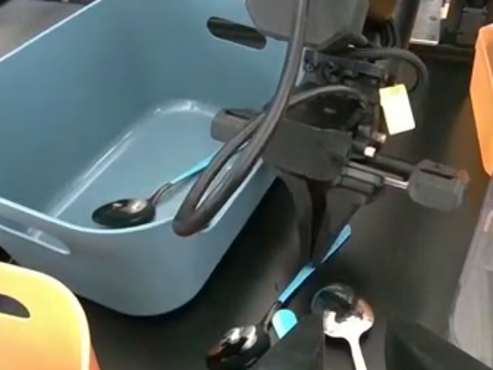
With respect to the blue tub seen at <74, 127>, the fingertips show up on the right side of the frame.
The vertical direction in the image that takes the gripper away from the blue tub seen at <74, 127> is down.
